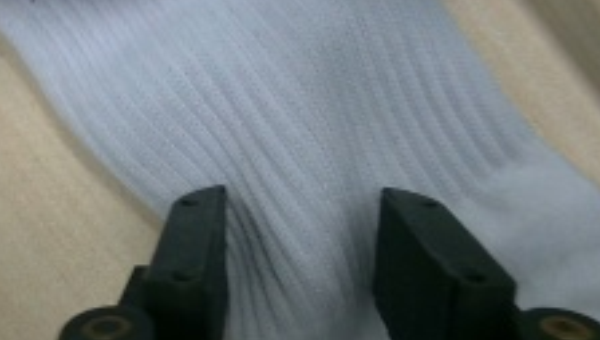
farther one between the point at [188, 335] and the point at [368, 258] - the point at [368, 258]
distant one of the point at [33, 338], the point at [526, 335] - the point at [33, 338]
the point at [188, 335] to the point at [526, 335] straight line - 39mm
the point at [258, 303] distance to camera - 92mm
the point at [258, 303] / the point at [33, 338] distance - 49mm
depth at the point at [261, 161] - 90mm
